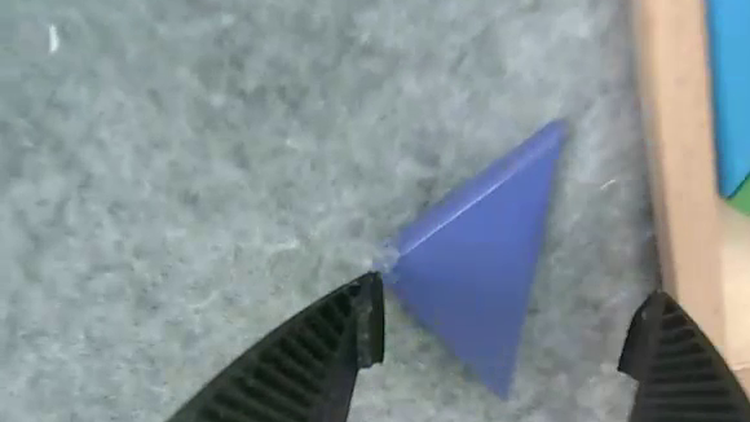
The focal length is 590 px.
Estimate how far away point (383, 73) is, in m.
0.117
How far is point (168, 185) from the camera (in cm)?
12.6
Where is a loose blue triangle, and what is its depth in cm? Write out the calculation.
Position in the image: (481, 259)
Edge pixels: (402, 229), (537, 259)
Apparent size = √((537 - 402)² + (259 - 229)²) = 138 px
Real size ≈ 2.9 cm
Distance from the camera = focal length × real size / apparent size = 590 × 2.9 / 138 = 12.4 cm
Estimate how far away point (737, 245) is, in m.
0.131
